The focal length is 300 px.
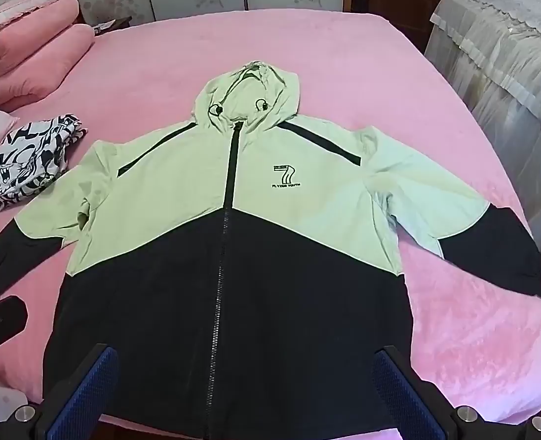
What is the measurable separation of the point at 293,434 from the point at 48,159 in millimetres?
775

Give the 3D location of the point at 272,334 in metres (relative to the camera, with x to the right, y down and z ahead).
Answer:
(0.005, 0.158, 0.400)

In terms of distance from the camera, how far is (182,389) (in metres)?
0.356

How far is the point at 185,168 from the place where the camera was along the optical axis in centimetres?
59.5

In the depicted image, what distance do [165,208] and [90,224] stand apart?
0.164 m

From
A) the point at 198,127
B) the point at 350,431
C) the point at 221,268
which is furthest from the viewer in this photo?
the point at 198,127

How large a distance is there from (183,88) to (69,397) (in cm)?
91.5

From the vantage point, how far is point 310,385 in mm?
358

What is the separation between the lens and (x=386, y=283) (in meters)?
0.437

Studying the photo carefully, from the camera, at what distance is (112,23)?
166.3cm

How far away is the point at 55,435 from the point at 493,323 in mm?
566

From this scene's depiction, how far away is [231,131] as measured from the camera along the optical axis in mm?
654

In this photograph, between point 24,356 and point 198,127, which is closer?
point 24,356

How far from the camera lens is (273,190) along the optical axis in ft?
1.813

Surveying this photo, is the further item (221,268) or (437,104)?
(437,104)

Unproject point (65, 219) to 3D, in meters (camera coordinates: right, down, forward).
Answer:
(-0.440, -0.016, 0.547)

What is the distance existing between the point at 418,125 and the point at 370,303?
1.661 feet

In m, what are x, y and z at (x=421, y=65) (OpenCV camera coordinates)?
(0.574, -0.592, 0.928)

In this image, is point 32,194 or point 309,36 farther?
point 309,36

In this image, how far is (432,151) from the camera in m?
0.620

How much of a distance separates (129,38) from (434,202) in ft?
5.018

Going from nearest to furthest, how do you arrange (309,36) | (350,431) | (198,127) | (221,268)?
(350,431) < (221,268) < (198,127) < (309,36)

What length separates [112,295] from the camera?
437 millimetres
